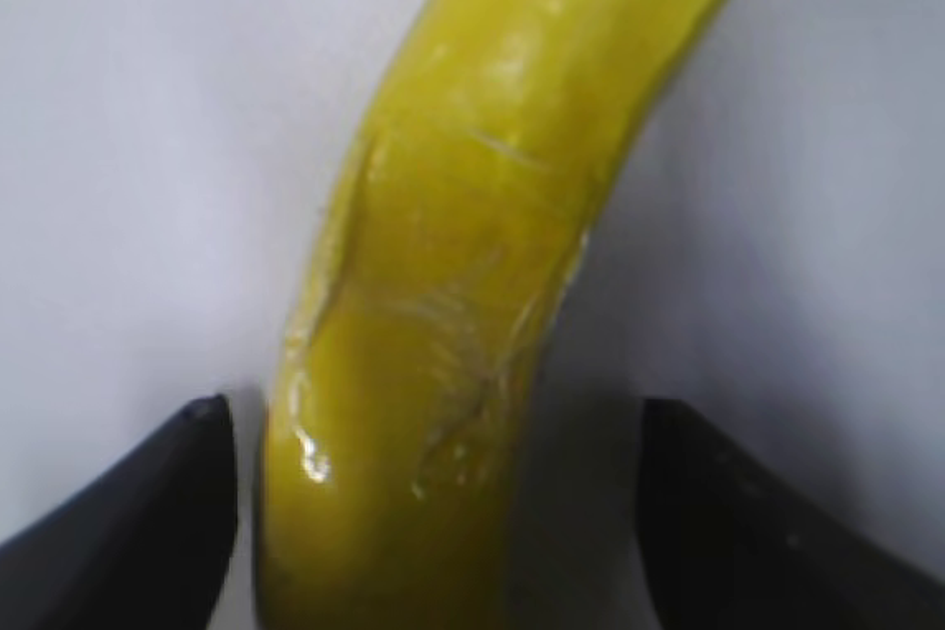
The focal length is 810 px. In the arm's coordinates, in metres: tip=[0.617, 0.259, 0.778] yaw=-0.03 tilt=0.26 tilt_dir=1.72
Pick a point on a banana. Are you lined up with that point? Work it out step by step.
Banana: pixel (467, 300)
Where the gripper would land: (436, 462)
Error right in the image ≈ 0.003 m
Error up in the image ≈ 0.028 m
Image right, in the arm's axes = (cos(yaw), sin(yaw)) = (cos(-0.03), sin(-0.03)) = (1.000, -0.030)
Image up, in the arm's axes = (-sin(yaw), cos(yaw)) = (0.030, 1.000)
Move = error right × image right + error up × image up = 0.003 × (1.000, -0.030) + 0.028 × (0.030, 1.000) = (0.004, 0.028) m
Goal = tip + move = (0.617, 0.259) + (0.004, 0.028) = (0.621, 0.287) m
Distance to move = √(0.004² + 0.028²) = 0.028 m
Lined up (within 0.02 m)? 0.028 ≥ 0.02, so no
